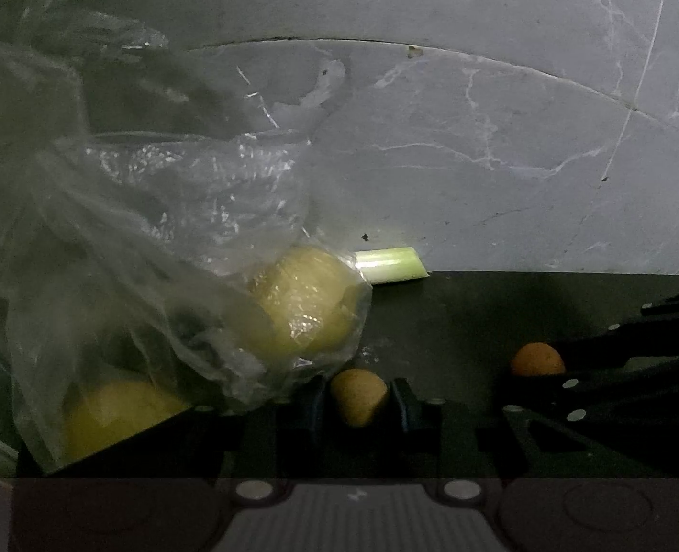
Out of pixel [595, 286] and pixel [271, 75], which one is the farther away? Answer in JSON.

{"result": "pixel [595, 286]"}

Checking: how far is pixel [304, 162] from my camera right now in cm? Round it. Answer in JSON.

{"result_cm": 14}

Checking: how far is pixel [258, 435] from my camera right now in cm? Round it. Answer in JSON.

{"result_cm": 8}

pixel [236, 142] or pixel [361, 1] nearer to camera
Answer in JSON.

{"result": "pixel [361, 1]"}

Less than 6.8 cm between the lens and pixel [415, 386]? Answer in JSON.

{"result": false}

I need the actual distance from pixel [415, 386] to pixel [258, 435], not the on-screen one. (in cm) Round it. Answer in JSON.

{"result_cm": 11}

